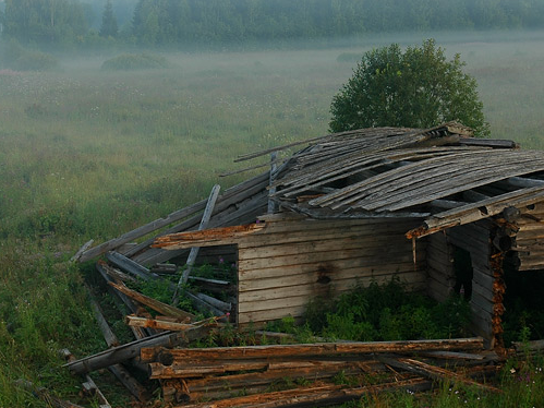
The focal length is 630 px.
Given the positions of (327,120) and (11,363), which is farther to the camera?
(327,120)

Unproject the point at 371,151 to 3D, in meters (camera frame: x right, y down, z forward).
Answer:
(1.76, -0.94, 11.21)

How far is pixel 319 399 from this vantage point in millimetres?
7596

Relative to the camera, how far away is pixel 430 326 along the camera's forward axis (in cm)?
890

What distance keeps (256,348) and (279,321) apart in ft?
5.25

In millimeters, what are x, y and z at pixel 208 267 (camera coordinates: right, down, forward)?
(-1124, 1131, 11220)

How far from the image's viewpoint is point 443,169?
932 cm

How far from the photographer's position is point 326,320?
956 centimetres

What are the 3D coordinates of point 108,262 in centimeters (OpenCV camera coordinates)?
(-327, 117, 1261)

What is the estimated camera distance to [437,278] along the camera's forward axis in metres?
9.92

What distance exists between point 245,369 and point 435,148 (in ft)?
17.7

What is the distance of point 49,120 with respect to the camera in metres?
32.7

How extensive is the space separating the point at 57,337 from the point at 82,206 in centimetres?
738

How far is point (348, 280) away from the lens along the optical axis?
987 cm

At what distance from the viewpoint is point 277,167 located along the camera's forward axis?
1288 cm

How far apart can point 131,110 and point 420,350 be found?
2807cm

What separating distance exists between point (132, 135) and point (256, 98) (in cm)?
1231

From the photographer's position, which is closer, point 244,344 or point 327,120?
point 244,344

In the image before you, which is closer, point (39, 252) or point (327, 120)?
point (39, 252)

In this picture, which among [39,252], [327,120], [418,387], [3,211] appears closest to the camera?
[418,387]

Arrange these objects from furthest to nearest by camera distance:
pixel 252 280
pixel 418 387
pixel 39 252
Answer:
pixel 39 252 > pixel 252 280 > pixel 418 387

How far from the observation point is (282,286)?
9471 mm

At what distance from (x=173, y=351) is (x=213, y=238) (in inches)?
72.8
